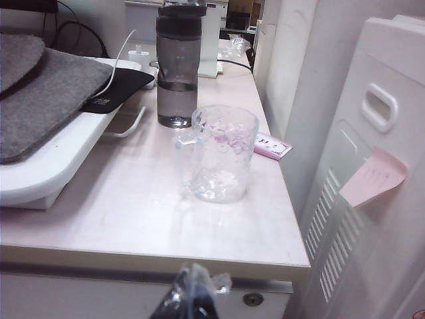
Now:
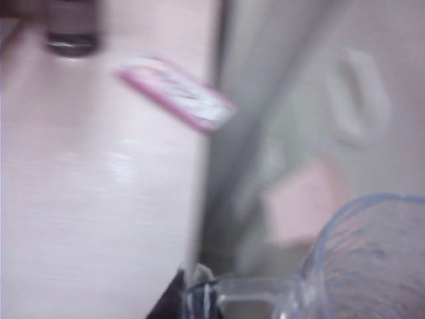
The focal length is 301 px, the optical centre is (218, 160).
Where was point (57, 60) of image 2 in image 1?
[170, 130]
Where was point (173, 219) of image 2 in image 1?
[269, 204]
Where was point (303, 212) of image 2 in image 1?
[365, 188]
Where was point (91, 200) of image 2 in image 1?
[211, 195]
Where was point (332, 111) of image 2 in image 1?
[368, 124]
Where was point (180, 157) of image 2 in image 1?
[263, 173]
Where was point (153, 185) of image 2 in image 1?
[249, 187]
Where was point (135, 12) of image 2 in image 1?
[212, 104]
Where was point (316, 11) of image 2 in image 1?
[340, 76]
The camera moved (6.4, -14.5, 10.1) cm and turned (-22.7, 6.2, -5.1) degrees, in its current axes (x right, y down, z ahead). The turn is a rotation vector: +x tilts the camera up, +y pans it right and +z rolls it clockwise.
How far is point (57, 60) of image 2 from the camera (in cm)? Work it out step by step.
In image 1: (170, 130)
Lens distortion: small
Corrected for the turn = (170, 130) rotated by (22.7, -6.2, 5.1) degrees = (136, -12)
Disparity in x = 136 - 57 = 79 px
Pixels from centre = 136 - 218 = -82 px
Depth = (focal length * move right - pixels from centre * move ahead) / disparity = (301 * 6.4 - (-82) * 10.1) / 79 = (1926.4 - (-828.2)) / 79 = 2754.6 / 79 = 34.9 cm
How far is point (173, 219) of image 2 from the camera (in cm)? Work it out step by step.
In image 1: (269, 204)
Lens distortion: small
Corrected for the turn = (269, 204) rotated by (22.7, -6.2, 5.1) degrees = (238, 86)
Disparity in y = 86 - 219 = -133 px
Pixels from centre = 86 - 160 = -74 px
Depth = (focal length * move down - pixels from centre * move ahead) / disparity = (301 * (-14.5) - (-74) * 10.1) / (-133) = (-4364.5 - (-747.4)) / (-133) = -3617.1 / (-133) = 27.2 cm
